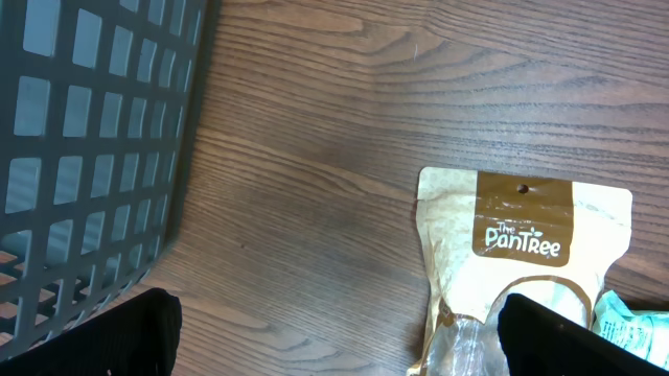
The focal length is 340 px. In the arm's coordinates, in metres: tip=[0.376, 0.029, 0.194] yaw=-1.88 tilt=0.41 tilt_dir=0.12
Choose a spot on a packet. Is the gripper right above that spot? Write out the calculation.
Packet: at (526, 235)
Spot straight below the gripper: (377, 209)
Error right in the image ≈ 0.110 m
Error up in the image ≈ -0.012 m
Image right, in the arm's axes = (cos(yaw), sin(yaw)) = (cos(-1.88), sin(-1.88)) = (-0.304, -0.953)
Image up, in the arm's axes = (-sin(yaw), cos(yaw)) = (0.953, -0.304)
Move = error right × image right + error up × image up = 0.110 × (-0.304, -0.953) + (-0.012) × (0.953, -0.304) = (-0.045, -0.101) m
Target = tip + move = (0.376, 0.029) + (-0.045, -0.101) = (0.331, -0.072) m
Length of the move = √((-0.045)² + (-0.101)²) = 0.111 m
Lined up (within 0.02 m)? 0.111 ≥ 0.02, so no
